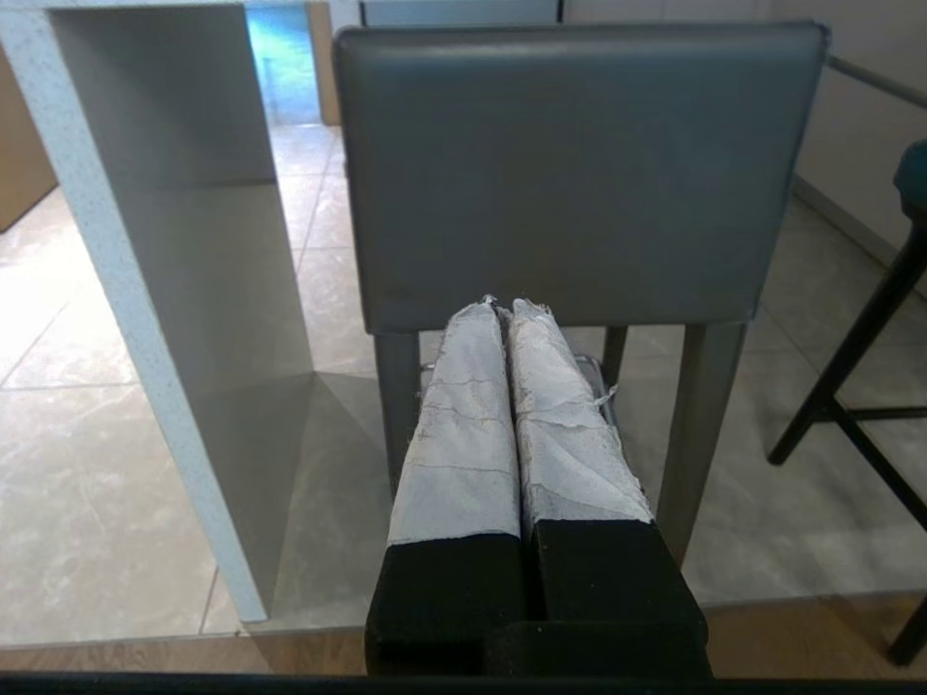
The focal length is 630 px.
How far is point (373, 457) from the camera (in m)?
1.22
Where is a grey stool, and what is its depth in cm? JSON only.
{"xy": [570, 152], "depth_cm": 51.9}
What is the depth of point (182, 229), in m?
0.68
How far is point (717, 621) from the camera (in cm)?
94.0
